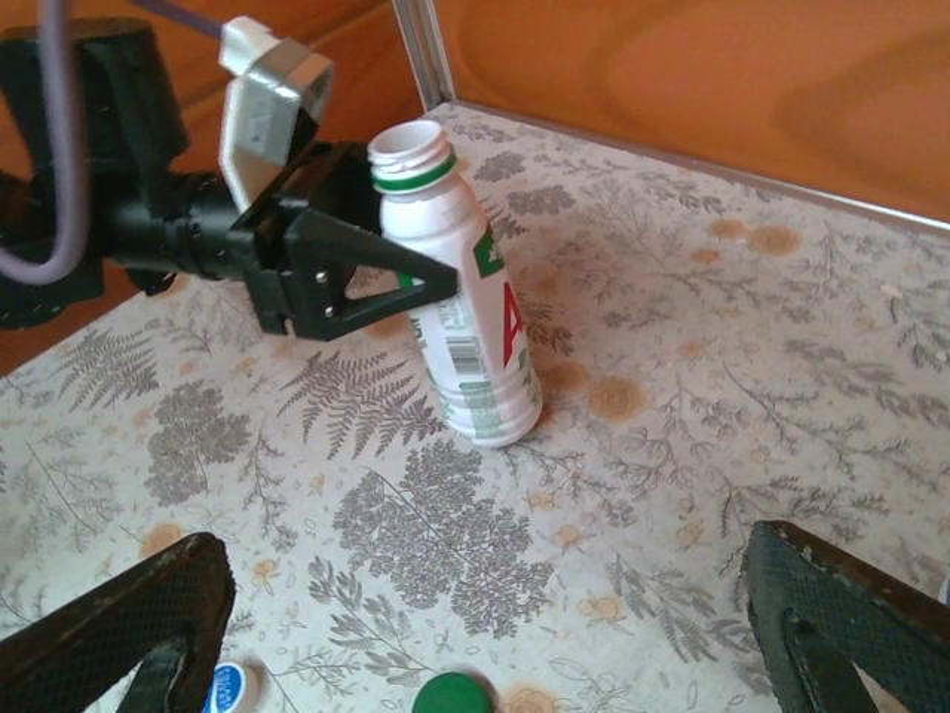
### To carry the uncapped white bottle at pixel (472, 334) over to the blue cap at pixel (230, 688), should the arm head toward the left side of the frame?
yes

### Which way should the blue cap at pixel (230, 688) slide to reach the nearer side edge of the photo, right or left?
left

